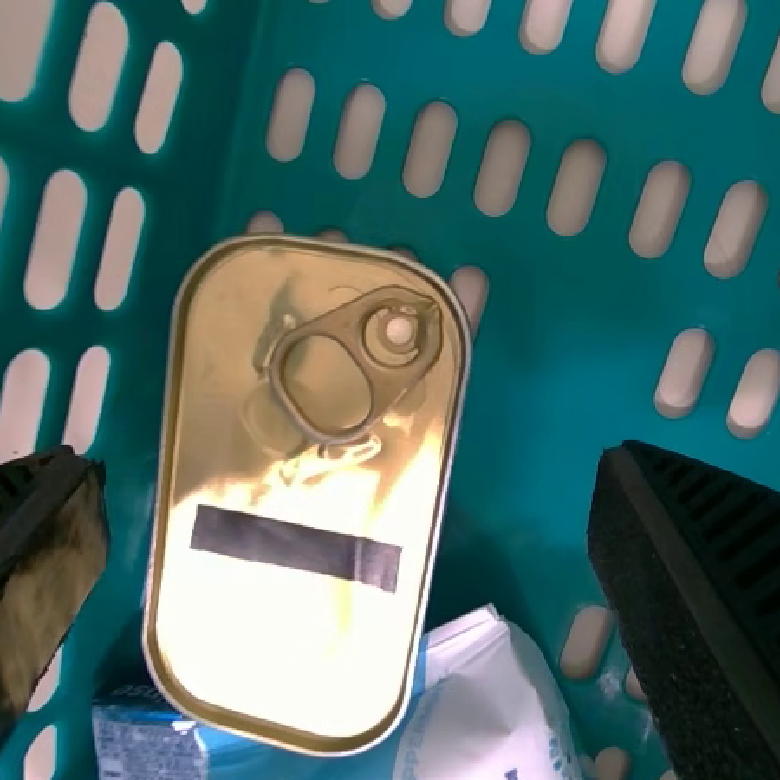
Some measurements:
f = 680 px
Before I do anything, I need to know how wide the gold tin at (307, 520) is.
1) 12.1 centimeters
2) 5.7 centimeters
2
